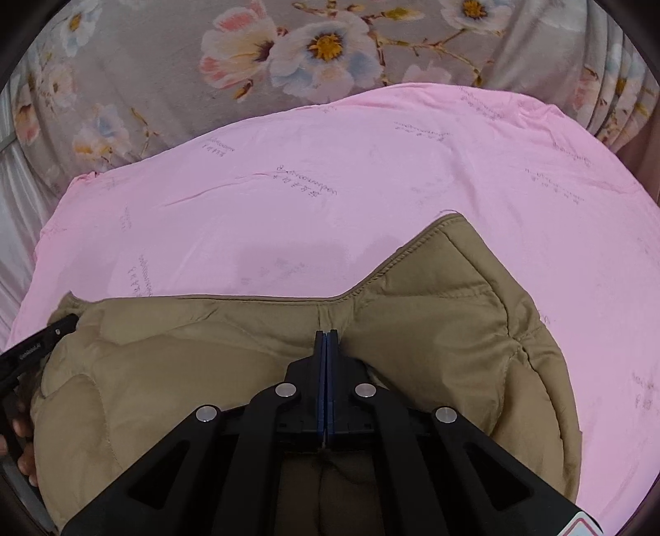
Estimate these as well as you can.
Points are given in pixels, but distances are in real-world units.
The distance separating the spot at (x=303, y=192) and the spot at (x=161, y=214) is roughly 23.4 centimetres.
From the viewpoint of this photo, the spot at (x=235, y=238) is 24.6 centimetres away.
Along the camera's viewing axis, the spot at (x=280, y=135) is 36.5 centimetres out.
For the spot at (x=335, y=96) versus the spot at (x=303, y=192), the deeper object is the spot at (x=335, y=96).
